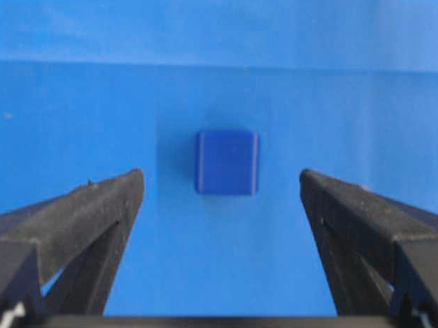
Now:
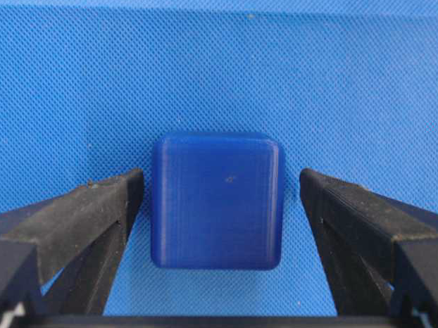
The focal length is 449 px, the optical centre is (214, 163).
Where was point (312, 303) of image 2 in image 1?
[276, 227]
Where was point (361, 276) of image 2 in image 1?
on the gripper
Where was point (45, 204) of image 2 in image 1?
on the gripper
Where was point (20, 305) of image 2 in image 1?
on the gripper
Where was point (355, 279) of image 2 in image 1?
on the gripper
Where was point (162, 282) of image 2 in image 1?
[195, 214]
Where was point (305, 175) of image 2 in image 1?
on the gripper
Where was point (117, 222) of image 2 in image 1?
on the gripper
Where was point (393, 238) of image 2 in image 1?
on the gripper
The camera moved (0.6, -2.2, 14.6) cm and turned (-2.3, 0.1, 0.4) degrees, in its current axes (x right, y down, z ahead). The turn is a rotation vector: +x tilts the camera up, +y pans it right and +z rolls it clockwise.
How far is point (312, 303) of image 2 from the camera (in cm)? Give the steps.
In image 1: (276, 227)
Lens distortion: small
Without the rotation = (276, 227) rotated by (2.3, -0.1, -0.4) degrees = (275, 208)
Shift in y = 208 − 303 = -95 px
Pixels from centre = 208 − 163 = 45 px
Depth = (focal length × move down − pixels from centre × move ahead) ÷ shift = (449 × (-2.2) − 45 × 14.6) ÷ (-95) = (-987.8 − 657) ÷ (-95) = -1644.8 ÷ (-95) = 17.3 cm
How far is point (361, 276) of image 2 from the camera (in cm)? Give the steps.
In image 1: it moves with the camera, so can't triangulate
Depth ≈ 12.8 cm
